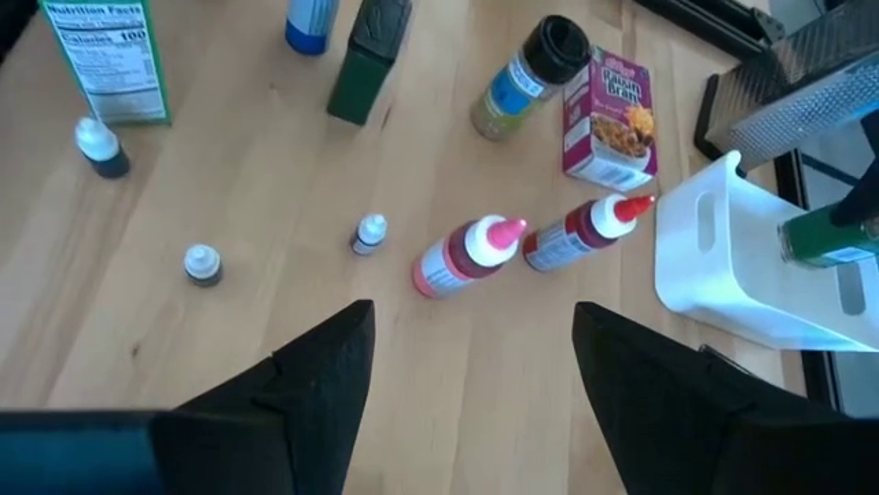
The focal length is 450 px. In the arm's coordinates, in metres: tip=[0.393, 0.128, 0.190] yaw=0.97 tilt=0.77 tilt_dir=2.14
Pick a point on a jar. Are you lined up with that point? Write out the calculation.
Jar: at (824, 235)
Going straight down, the gripper lands at: (343, 371)
Error right in the picture ≈ 0.408 m
Error up in the picture ≈ 0.121 m
Picture right, in the arm's axes = (cos(yaw), sin(yaw)) = (cos(0.97), sin(0.97)) = (0.565, 0.825)
Picture up, in the arm's axes = (-sin(yaw), cos(yaw)) = (-0.825, 0.565)
Move = error right × picture right + error up × picture up = 0.408 × (0.565, 0.825) + 0.121 × (-0.825, 0.565) = (0.131, 0.405) m
Goal = tip + move = (0.393, 0.128) + (0.131, 0.405) = (0.524, 0.533) m
Distance to move = √(0.131² + 0.405²) = 0.426 m
Lined up (within 0.02 m)? 0.426 ≥ 0.02, so no
